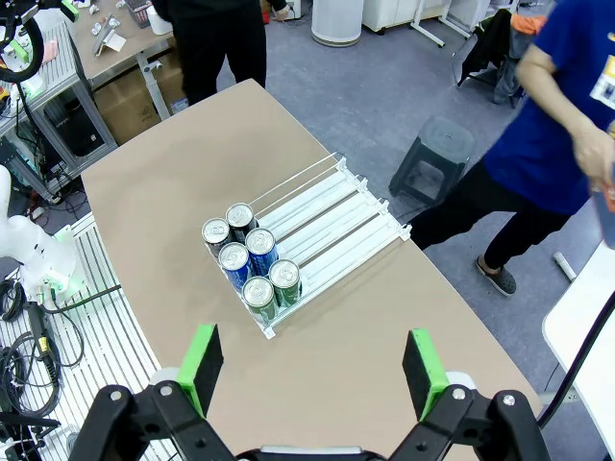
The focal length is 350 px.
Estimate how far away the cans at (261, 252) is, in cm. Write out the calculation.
True size ≈ 4.6 cm
Endpoints: (250, 255), (276, 248)
Apparent size = √((276 − 250)² + (255 − 248)²) = 27 px
Depth = focal length × true size / apparent size = 350 × 4.6 / 27 = 59.6 cm
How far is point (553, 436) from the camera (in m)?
1.274
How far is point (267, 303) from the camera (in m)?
0.550
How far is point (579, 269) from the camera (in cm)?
169.3
